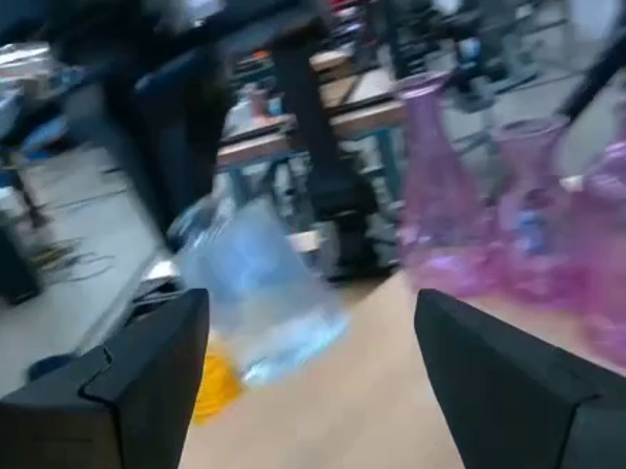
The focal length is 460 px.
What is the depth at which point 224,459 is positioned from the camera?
249 millimetres

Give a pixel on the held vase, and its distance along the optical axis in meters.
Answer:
[253,290], 0.203 meters

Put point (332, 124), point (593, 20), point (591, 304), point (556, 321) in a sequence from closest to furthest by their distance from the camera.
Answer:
point (591, 304) → point (556, 321) → point (332, 124) → point (593, 20)

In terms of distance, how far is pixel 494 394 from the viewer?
0.255 feet

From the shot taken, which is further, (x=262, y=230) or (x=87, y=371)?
(x=262, y=230)

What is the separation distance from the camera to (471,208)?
0.316m

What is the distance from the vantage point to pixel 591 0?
13.956 ft

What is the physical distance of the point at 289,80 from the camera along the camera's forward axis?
52.0 cm

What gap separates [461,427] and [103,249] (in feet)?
12.816

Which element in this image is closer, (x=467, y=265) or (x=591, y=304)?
(x=591, y=304)

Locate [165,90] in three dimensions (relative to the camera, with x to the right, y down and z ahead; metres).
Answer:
(-0.063, -0.061, 0.190)

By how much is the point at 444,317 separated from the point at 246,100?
194.0 centimetres

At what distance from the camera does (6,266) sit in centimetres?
305.7

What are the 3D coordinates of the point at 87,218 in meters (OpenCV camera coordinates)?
(-2.278, -0.165, 4.470)

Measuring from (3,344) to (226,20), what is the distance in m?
3.154

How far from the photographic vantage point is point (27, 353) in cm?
247.2

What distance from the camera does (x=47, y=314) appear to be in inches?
111.95

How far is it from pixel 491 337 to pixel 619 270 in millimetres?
179
